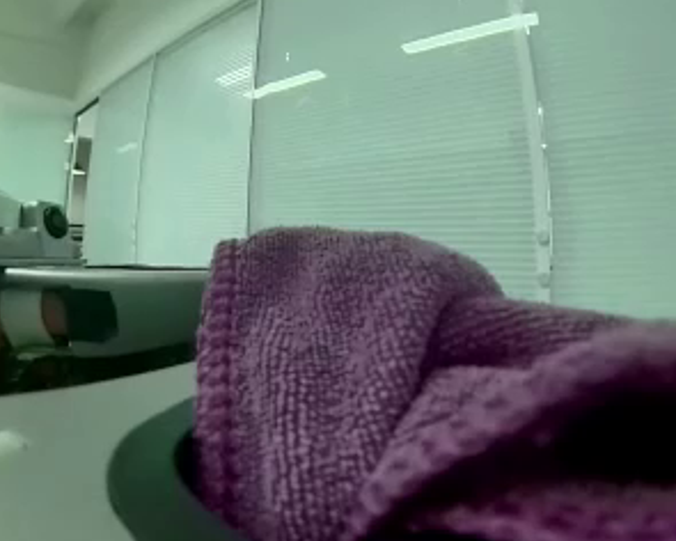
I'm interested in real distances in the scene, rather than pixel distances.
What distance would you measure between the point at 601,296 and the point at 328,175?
93.0 centimetres

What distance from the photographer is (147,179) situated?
198.4cm

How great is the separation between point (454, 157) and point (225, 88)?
1214 millimetres

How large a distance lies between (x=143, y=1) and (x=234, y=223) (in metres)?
2.36

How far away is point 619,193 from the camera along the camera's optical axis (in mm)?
715

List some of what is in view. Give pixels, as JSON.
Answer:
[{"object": "cloth", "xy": [464, 418]}]

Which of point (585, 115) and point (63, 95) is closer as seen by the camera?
point (585, 115)

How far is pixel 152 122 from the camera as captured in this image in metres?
1.95

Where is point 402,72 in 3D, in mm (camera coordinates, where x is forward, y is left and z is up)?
(998, -217, 644)

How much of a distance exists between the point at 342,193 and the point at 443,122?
422mm

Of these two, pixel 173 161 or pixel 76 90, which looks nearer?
pixel 173 161

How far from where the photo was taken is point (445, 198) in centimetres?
98.6

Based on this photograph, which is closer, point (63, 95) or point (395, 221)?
point (395, 221)

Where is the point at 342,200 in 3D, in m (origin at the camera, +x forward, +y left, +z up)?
(1.184, -0.015, 0.240)

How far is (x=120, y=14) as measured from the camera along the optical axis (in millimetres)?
2358

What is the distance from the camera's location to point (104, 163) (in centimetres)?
245.2

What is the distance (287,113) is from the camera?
1.29 metres

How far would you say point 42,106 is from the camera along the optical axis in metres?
2.79
